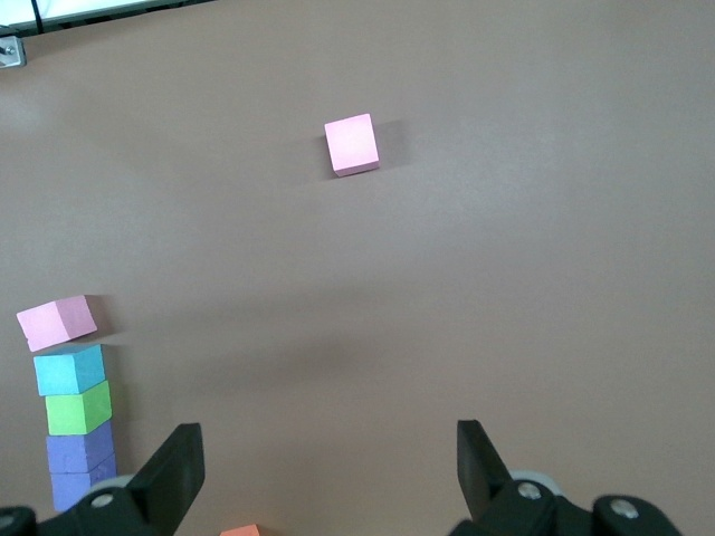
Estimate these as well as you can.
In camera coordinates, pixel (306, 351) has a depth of 0.648 m.
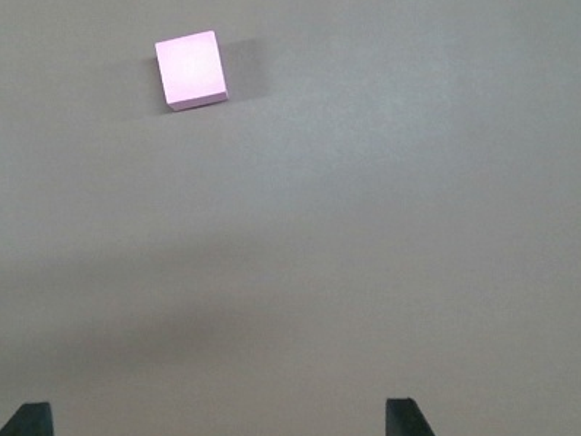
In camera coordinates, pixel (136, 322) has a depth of 0.628 m.
